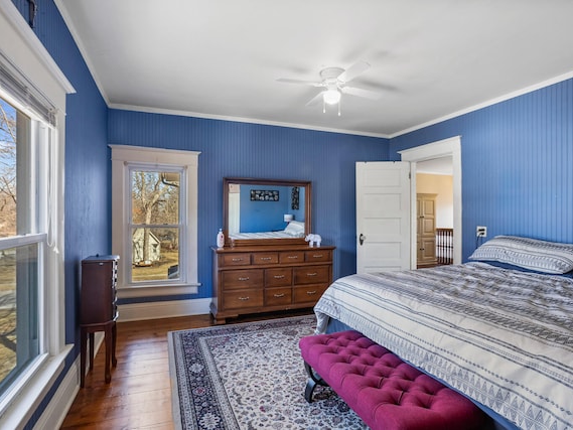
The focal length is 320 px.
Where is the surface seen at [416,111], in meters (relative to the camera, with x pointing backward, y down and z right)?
(-3.82, -1.26, 1.57)

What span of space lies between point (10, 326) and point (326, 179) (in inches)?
148

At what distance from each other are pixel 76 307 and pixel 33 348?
0.56 m

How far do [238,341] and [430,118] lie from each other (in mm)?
3548

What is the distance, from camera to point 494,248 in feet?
9.67

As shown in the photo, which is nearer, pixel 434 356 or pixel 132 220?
pixel 434 356

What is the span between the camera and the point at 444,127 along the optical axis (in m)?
4.02

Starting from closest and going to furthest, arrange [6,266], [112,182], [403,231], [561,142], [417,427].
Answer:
[417,427]
[6,266]
[561,142]
[112,182]
[403,231]

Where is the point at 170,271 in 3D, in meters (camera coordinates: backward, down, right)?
(-3.90, 0.69, -1.42)

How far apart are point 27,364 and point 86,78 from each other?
213cm

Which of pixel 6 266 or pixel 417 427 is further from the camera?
pixel 6 266

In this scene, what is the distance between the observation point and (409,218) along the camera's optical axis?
4634 mm

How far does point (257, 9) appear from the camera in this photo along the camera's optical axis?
1.95 meters

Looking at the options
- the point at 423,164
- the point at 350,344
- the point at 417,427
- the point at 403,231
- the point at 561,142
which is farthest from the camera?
the point at 423,164

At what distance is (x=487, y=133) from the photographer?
11.4 feet

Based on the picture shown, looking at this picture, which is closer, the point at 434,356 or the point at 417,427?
the point at 417,427

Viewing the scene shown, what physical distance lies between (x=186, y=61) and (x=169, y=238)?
2087 millimetres

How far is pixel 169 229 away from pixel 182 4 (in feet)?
8.44

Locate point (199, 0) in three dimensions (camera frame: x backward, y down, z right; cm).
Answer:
(-188, -127, -51)

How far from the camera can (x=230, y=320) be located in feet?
12.1

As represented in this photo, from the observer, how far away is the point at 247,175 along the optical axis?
417 cm

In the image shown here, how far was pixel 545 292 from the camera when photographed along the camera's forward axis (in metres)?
1.97

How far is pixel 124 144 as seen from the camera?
3677 millimetres
